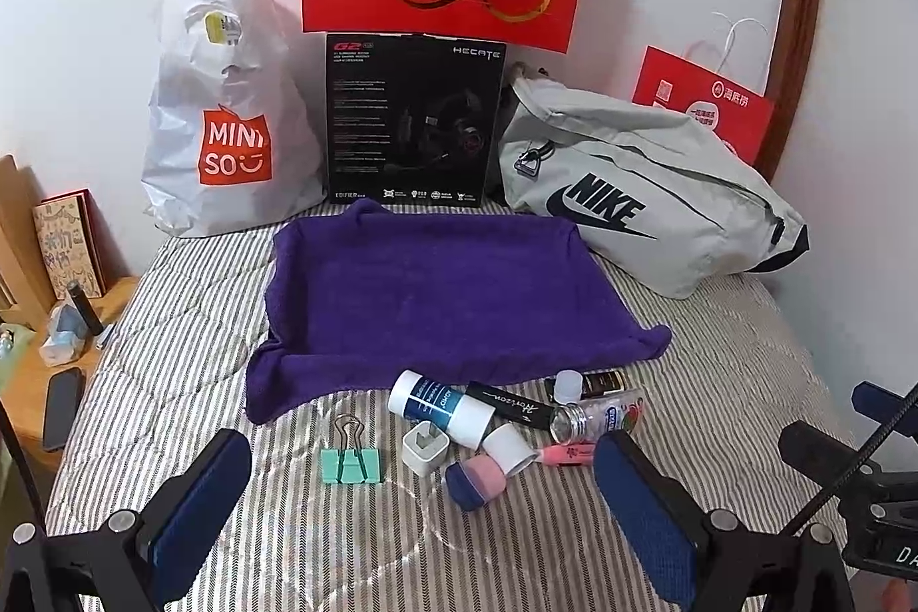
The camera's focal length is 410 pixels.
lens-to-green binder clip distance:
27.1 cm
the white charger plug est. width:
3.5 cm
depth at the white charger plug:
27.0 cm
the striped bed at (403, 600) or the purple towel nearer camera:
the striped bed
